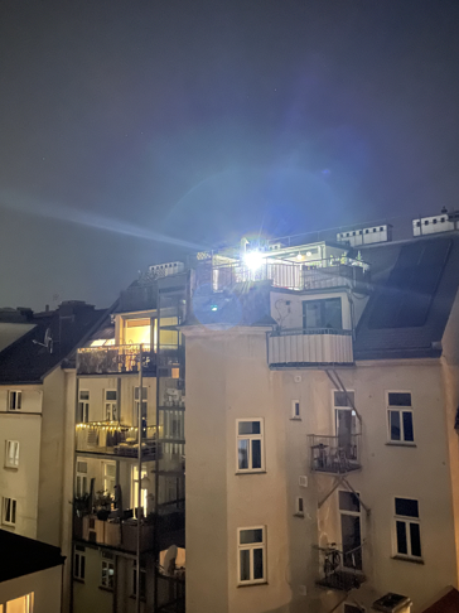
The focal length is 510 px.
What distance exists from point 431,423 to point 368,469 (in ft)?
8.99

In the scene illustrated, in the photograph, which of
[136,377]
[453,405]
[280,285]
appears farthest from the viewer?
[136,377]

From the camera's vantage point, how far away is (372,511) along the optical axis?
17.0 metres

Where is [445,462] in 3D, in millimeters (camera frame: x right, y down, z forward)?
(6507, 4671, 15556)

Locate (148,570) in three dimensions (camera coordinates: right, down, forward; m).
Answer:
(-3.39, 11.01, 21.92)

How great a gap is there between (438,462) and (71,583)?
59.7ft

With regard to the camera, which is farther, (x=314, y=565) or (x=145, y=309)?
(x=145, y=309)

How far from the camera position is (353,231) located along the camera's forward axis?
24451 millimetres

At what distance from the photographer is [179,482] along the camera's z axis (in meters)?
22.3

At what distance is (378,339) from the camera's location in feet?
57.6

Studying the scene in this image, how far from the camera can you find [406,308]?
18194mm

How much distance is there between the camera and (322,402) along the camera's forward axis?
18156 mm

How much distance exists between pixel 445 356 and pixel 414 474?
12.6 feet

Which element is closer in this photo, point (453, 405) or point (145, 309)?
point (453, 405)

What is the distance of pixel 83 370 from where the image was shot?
926 inches

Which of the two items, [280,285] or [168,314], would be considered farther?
[168,314]

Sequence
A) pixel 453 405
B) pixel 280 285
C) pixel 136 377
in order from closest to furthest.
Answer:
pixel 453 405
pixel 280 285
pixel 136 377

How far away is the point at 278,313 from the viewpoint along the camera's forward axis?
18723 millimetres

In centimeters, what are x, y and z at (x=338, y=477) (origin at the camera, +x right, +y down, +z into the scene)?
(370, 577, 1756)

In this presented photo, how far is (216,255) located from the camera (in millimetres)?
22408

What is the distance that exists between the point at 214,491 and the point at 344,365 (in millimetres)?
6009

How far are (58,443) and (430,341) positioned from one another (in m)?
18.3

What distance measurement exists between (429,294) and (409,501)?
691 centimetres
